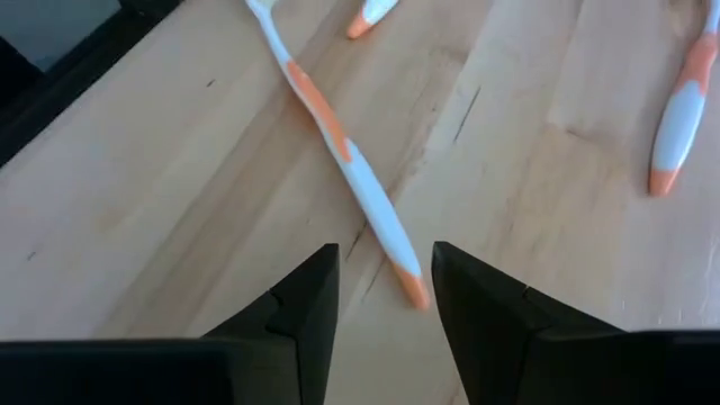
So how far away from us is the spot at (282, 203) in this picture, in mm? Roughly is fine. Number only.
141
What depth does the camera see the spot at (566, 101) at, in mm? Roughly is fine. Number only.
176
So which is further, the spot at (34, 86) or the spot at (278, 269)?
spot at (34, 86)
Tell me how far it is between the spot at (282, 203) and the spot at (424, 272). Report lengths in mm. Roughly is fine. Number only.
59
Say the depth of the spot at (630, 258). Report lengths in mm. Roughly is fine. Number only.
145
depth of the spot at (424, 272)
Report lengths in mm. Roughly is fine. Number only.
135
